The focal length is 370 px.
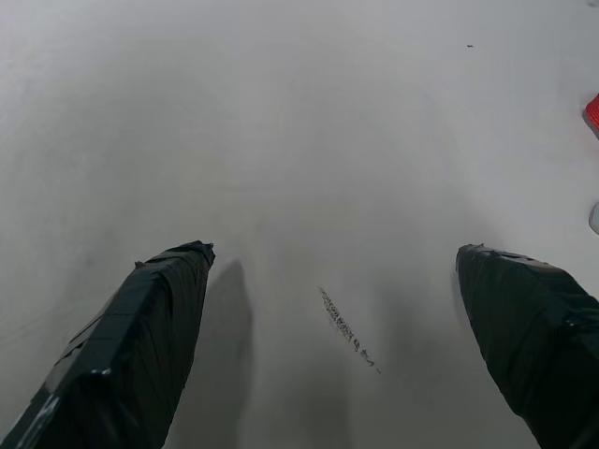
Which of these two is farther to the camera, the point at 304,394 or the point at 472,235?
the point at 472,235

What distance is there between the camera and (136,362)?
59 mm

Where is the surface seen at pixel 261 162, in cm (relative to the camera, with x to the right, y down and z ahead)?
(-1.3, -2.4, 14.4)

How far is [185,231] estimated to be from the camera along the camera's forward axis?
0.406 ft

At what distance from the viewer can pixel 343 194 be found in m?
0.137

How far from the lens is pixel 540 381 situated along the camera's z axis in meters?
0.066

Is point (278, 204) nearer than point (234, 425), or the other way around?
point (234, 425)

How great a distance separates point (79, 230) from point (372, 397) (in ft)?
0.348

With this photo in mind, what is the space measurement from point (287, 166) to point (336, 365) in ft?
0.248

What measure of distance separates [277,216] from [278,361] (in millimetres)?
49

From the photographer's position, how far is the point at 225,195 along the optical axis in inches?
5.27

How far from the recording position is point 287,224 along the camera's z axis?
12.9cm

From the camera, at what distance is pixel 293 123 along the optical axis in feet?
0.518

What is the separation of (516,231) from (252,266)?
9.5cm

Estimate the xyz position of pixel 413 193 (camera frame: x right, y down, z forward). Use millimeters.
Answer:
(45, -12, 139)

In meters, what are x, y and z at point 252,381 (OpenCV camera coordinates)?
(-0.011, 0.042, 0.098)

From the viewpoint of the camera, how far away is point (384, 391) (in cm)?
9.9

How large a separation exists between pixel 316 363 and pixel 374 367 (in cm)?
1.6

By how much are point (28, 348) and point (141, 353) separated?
0.063 meters

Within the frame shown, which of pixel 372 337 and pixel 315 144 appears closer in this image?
pixel 372 337

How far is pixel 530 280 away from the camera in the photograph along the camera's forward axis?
71mm
